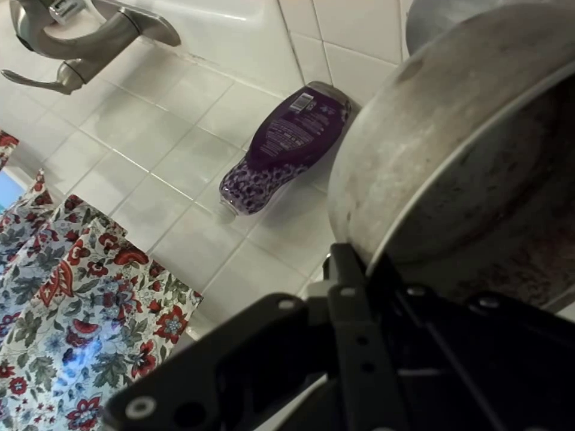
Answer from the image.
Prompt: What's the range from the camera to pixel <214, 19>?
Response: roughly 0.649 metres

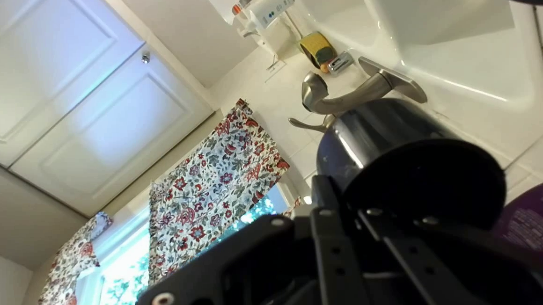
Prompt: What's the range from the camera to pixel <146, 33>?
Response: roughly 1.261 metres

